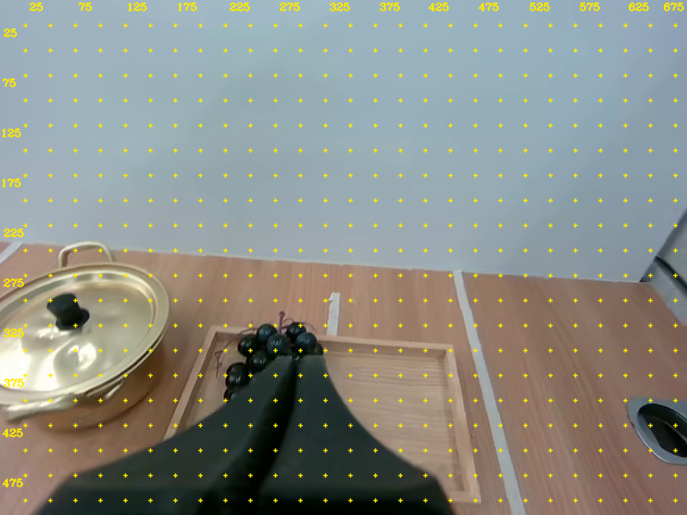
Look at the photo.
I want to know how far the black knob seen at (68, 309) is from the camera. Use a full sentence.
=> Seen from the camera, the black knob seen at (68, 309) lies at a depth of 14.0 in.
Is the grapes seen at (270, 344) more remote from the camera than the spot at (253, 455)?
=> yes
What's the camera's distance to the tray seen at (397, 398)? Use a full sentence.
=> Measured from the camera, the tray seen at (397, 398) is 15.9 in away.
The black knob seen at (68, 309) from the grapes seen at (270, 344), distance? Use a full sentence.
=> distance from the black knob seen at (68, 309) to the grapes seen at (270, 344) is roughly 6.9 in
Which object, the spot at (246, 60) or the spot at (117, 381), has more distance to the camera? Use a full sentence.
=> Between the spot at (246, 60) and the spot at (117, 381), the one lying at greater depth is the spot at (246, 60).
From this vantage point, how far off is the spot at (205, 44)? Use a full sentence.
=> The z-distance from the camera to the spot at (205, 44) is 15.8 in.
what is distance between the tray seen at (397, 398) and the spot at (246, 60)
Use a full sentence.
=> The 3D distance between the tray seen at (397, 398) and the spot at (246, 60) comes to 14.4 in.
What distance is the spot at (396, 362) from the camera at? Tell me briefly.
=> The depth of the spot at (396, 362) is 17.2 in.
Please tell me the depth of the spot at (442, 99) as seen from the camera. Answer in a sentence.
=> The camera's distance to the spot at (442, 99) comes out to 16.8 in.
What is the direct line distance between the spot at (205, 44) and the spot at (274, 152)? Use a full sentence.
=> As the crow flies, the spot at (205, 44) to the spot at (274, 152) is 5.0 in.
